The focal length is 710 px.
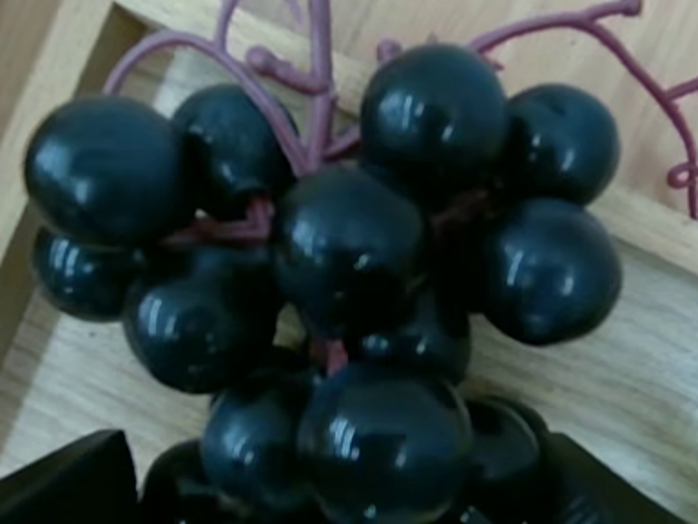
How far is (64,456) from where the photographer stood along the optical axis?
0.334 ft

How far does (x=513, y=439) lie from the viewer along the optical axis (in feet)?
0.33

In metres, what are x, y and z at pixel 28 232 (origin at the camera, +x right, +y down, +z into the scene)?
(-0.058, -0.005, 0.133)

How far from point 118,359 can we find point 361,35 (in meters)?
0.08

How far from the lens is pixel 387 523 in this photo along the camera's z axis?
77mm

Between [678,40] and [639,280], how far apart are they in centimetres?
5.0

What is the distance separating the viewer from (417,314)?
0.09 m

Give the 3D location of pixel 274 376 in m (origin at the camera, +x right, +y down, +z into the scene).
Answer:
(-0.009, 0.015, 0.092)

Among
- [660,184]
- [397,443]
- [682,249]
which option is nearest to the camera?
[397,443]

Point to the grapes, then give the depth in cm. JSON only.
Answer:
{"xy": [343, 265], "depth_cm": 7.9}

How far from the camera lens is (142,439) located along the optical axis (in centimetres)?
14.3

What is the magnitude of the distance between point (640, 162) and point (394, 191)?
7.7 centimetres

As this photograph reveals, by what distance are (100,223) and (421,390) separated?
41 millimetres

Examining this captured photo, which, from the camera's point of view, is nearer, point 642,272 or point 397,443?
point 397,443

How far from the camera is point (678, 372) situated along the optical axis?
0.13m

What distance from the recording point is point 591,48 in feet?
0.45

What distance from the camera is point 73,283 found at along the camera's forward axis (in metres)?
0.09

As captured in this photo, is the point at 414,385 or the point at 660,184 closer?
the point at 414,385
